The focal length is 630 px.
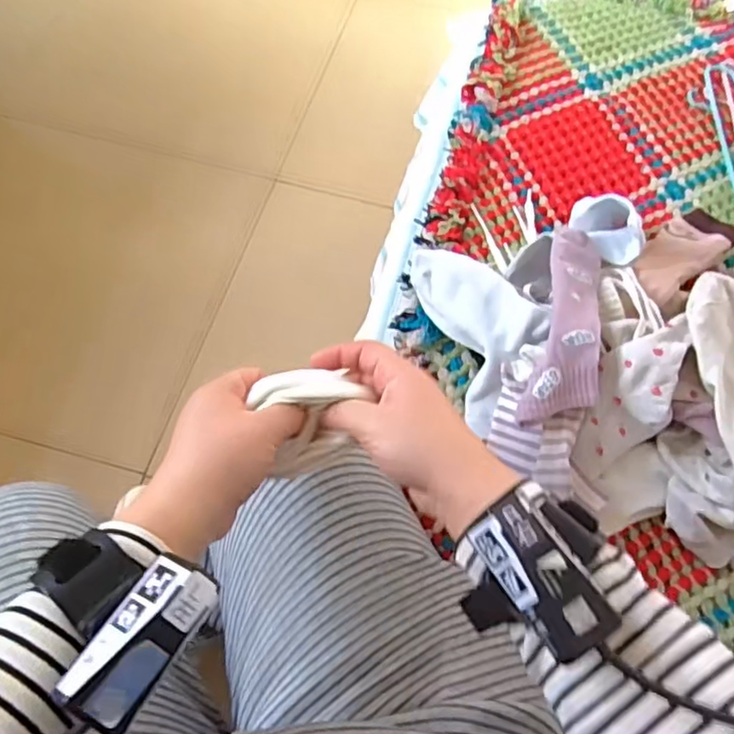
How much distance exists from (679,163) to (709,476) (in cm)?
36.2

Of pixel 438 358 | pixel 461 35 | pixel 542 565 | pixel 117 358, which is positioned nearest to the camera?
pixel 542 565

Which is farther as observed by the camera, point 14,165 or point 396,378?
point 14,165

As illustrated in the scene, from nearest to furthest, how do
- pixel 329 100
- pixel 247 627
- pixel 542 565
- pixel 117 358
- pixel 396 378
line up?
pixel 542 565 < pixel 396 378 < pixel 247 627 < pixel 117 358 < pixel 329 100

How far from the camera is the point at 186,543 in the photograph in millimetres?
325

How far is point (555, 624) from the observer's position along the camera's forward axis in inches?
10.26

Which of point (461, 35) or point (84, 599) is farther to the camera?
point (461, 35)

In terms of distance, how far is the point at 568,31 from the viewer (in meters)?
0.76

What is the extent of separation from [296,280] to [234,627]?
2.244 ft

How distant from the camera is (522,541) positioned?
0.27 m

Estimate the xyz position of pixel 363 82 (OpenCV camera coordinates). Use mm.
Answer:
(-8, -571, 1259)

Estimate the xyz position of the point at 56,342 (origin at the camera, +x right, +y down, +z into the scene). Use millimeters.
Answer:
(-546, -43, 1105)

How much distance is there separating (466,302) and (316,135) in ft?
2.65

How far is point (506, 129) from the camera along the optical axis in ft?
2.24

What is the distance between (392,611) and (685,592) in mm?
245

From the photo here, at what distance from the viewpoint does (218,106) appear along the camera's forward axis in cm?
128.8

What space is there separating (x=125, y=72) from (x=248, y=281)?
0.61m

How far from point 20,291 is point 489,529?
3.489 ft

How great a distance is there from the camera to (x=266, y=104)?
1.28m

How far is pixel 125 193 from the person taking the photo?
118.8 cm

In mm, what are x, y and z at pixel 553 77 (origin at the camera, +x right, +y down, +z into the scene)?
(213, -330, 716)

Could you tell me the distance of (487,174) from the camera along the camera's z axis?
656 mm

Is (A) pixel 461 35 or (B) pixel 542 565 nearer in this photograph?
(B) pixel 542 565
